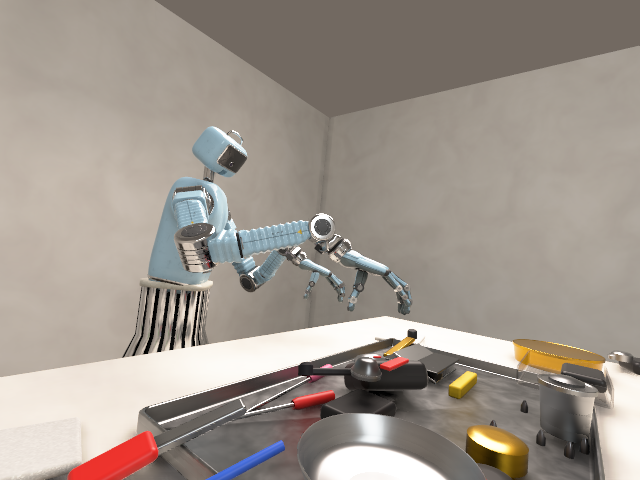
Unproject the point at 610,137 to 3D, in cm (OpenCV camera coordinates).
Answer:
(193.9, -68.4, 220.1)

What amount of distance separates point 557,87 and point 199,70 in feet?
8.684

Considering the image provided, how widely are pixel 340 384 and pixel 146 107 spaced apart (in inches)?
87.34

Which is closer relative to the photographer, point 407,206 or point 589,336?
point 589,336

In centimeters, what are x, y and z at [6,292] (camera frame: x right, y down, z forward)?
(-160.5, 26.9, 168.9)

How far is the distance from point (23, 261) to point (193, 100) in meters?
1.484

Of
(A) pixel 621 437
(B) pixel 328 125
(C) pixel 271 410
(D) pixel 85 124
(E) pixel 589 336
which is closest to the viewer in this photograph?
(C) pixel 271 410

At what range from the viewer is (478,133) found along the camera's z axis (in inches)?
107.17

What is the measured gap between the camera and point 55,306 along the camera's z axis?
1.850m

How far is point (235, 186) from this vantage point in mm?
2770

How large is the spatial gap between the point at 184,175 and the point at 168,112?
43.7cm

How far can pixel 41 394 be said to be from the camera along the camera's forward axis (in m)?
0.587

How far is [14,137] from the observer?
168.7 cm

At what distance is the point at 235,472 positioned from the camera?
364mm

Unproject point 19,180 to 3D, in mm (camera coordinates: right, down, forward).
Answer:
(-1557, -308, 1709)

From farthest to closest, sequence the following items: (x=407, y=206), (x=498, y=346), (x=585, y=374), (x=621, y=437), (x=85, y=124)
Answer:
(x=407, y=206) → (x=85, y=124) → (x=498, y=346) → (x=585, y=374) → (x=621, y=437)

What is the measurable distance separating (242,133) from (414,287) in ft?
6.560

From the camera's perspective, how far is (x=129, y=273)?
2.146 metres

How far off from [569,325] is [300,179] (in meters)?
2.525

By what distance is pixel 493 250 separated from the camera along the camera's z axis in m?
2.560

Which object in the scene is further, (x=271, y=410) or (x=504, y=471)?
(x=271, y=410)

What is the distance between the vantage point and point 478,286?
102.27 inches

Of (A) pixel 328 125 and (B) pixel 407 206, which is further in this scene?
(A) pixel 328 125
